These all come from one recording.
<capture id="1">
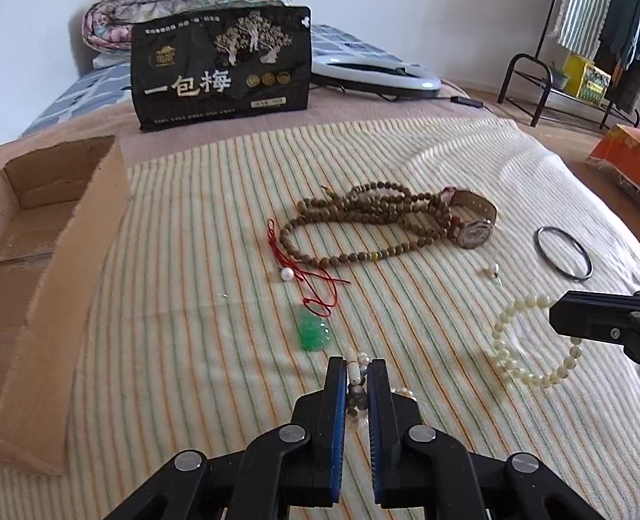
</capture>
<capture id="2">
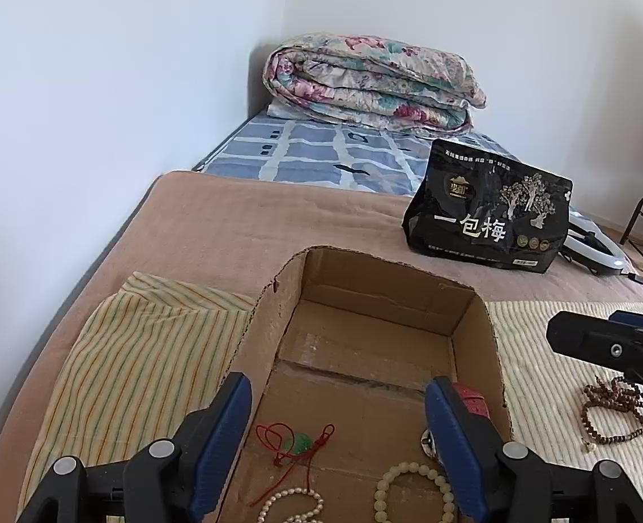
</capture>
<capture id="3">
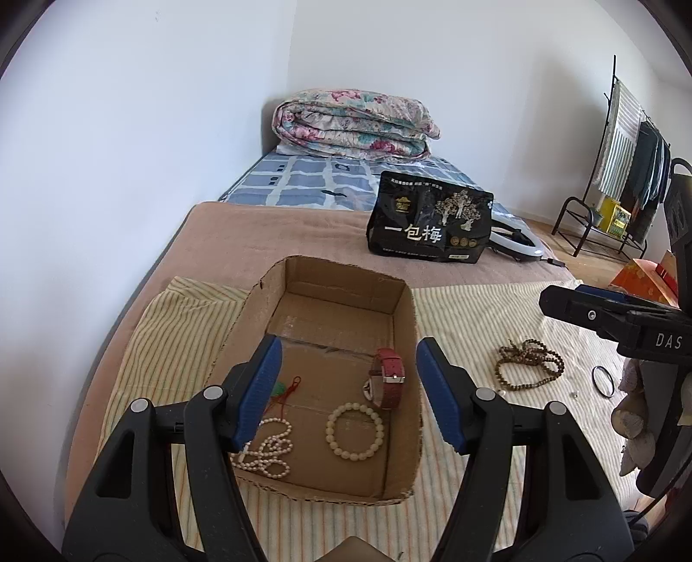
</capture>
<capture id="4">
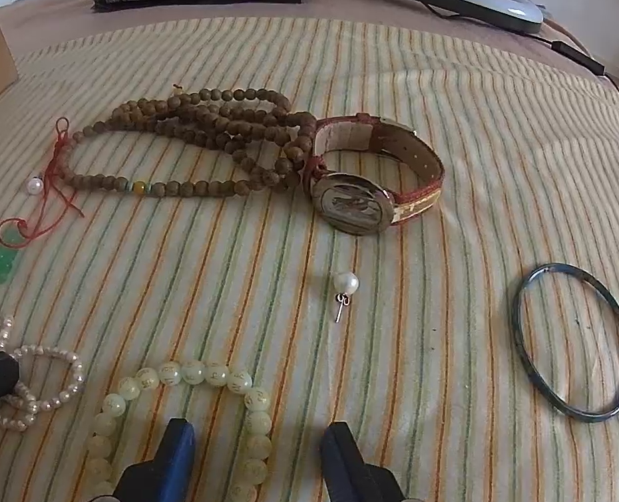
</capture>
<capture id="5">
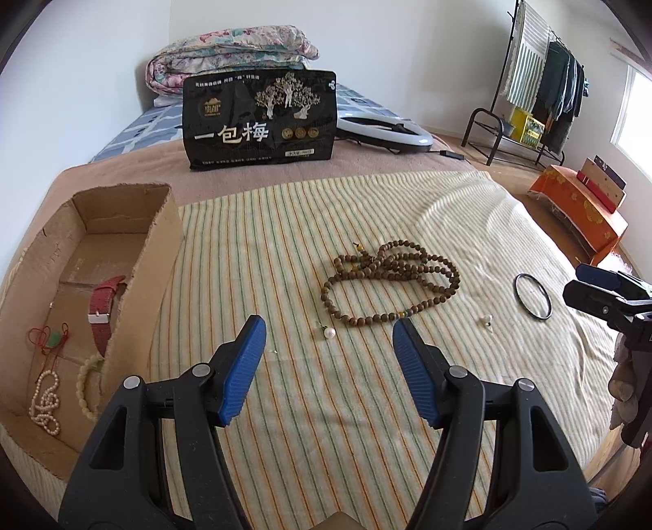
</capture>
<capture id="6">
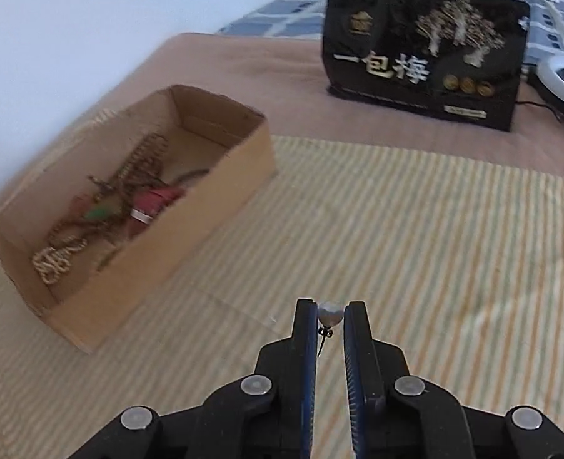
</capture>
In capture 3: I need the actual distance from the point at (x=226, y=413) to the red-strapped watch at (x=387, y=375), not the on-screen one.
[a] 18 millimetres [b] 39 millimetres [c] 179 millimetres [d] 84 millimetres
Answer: [c] 179 millimetres
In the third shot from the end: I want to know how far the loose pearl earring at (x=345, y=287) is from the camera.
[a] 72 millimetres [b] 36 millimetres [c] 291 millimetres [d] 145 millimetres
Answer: [d] 145 millimetres
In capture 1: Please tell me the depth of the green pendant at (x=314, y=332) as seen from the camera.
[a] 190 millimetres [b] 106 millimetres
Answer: [a] 190 millimetres
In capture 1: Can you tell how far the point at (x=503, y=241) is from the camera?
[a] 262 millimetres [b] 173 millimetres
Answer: [a] 262 millimetres
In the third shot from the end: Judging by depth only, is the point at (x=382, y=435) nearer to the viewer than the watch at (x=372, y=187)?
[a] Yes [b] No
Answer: [a] Yes
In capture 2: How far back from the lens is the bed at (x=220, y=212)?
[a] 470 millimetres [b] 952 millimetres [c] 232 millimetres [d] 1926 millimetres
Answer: [a] 470 millimetres
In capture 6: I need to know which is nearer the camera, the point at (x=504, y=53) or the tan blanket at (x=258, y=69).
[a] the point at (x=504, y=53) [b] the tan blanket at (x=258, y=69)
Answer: [a] the point at (x=504, y=53)
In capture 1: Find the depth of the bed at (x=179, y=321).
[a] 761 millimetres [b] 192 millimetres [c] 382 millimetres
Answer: [b] 192 millimetres
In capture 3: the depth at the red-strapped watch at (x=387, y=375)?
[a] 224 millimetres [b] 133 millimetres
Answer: [a] 224 millimetres
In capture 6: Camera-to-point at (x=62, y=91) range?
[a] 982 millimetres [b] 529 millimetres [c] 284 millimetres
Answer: [b] 529 millimetres
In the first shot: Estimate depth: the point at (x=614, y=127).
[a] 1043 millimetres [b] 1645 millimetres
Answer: [a] 1043 millimetres
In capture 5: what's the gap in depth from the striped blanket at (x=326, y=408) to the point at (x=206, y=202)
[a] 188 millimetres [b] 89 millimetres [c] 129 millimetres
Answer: [c] 129 millimetres
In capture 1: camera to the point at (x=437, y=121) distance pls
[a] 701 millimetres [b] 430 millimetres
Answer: [b] 430 millimetres
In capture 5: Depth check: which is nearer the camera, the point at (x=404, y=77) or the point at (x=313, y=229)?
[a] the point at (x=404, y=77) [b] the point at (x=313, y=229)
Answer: [b] the point at (x=313, y=229)
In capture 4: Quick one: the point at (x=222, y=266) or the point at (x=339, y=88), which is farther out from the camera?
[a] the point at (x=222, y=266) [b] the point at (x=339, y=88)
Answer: [b] the point at (x=339, y=88)
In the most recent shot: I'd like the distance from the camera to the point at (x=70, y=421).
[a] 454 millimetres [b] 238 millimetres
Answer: [b] 238 millimetres
